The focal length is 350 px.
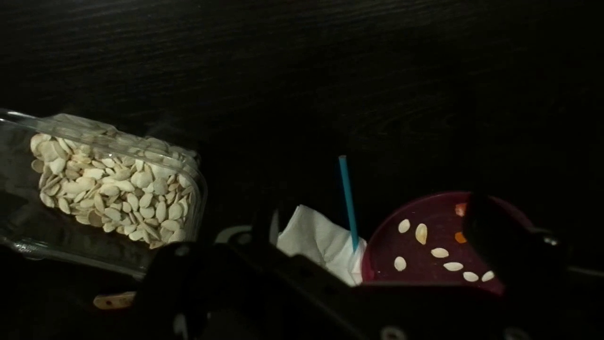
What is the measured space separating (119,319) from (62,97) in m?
0.295

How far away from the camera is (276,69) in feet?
0.997

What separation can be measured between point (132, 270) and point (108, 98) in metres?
0.164

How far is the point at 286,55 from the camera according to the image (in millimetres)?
298

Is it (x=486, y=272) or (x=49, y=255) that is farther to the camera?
(x=486, y=272)

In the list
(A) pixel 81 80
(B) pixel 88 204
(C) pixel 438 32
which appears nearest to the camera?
(C) pixel 438 32

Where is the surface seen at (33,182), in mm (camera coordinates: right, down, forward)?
(-264, 11, 339)

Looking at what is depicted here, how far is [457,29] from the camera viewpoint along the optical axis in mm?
285

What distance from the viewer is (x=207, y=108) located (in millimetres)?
322

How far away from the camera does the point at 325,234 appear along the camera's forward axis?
14.78 inches

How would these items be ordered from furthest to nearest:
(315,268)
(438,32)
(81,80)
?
1. (81,80)
2. (438,32)
3. (315,268)

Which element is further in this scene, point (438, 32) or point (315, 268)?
point (438, 32)

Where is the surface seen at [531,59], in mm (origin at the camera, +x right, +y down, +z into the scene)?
(194, -95, 295)

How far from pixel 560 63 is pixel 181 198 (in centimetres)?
35.9

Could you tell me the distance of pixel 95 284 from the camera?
425 mm

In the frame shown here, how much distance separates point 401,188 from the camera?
0.354 m

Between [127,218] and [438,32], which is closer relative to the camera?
[438,32]

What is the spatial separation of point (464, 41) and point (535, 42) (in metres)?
0.058

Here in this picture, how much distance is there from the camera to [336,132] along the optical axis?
0.329 metres

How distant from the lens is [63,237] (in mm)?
332

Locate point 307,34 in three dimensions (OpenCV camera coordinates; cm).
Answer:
(0.3, -11.5, 29.0)

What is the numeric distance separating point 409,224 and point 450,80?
15.2 cm

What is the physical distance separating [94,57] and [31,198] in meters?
0.159
